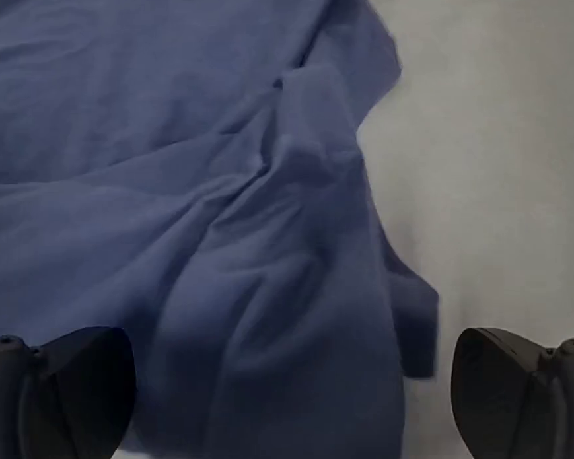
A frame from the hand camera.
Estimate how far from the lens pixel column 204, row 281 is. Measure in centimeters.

Close to 16.7 centimeters.

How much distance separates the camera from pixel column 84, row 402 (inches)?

It's 4.1 inches away.

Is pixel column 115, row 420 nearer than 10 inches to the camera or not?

Yes

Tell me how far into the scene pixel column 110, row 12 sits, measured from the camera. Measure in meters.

Pixel column 110, row 12 sits about 0.237 meters away.

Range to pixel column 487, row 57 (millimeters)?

About 189 millimeters.

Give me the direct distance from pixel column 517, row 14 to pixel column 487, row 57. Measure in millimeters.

76 millimeters

